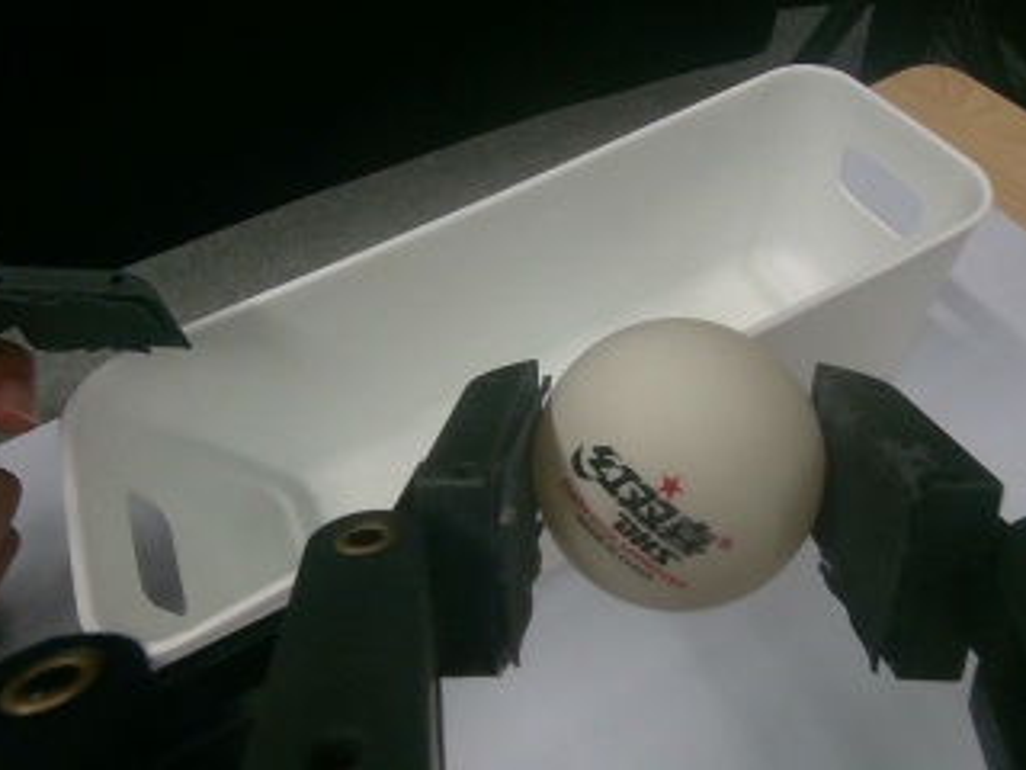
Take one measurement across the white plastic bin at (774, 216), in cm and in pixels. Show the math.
Physical size ≈ 28.0 cm
Edge pixels: (68, 526), (973, 165)
Size in pixels = √((973 − 68)² + (526 − 165)²) = 974 px
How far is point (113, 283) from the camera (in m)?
0.18
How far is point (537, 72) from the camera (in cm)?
125.9
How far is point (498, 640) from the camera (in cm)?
7.8
